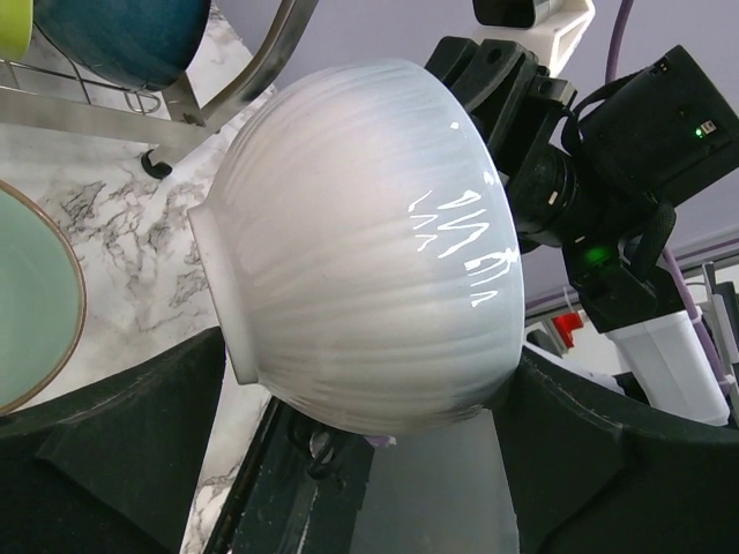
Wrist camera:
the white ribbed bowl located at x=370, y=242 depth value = 9.5 cm.
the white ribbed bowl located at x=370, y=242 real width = 7.3 cm.
